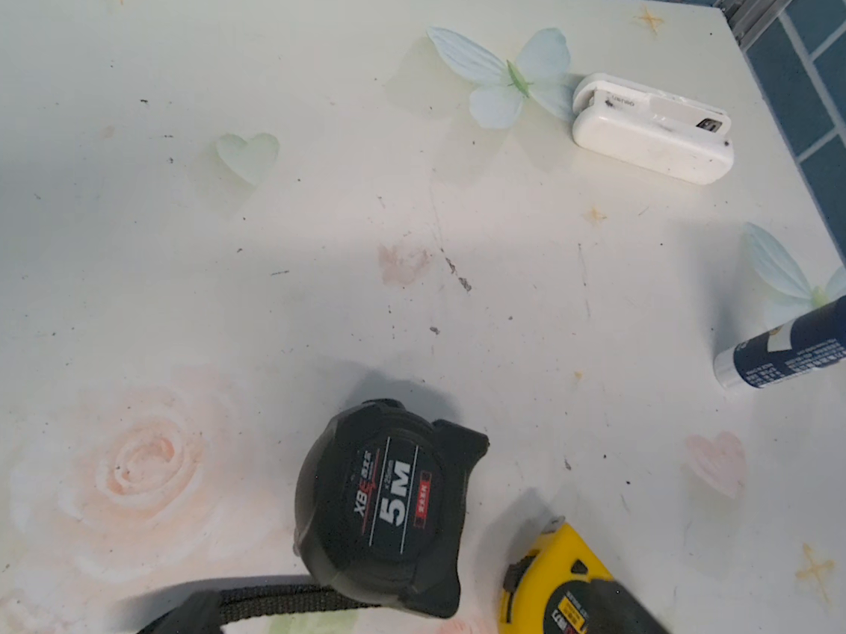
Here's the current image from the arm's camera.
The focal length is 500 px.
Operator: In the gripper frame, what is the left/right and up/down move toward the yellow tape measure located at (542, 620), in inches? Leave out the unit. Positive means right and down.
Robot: (2.3, 3.9)
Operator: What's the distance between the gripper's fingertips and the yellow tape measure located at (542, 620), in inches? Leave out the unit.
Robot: 5.2
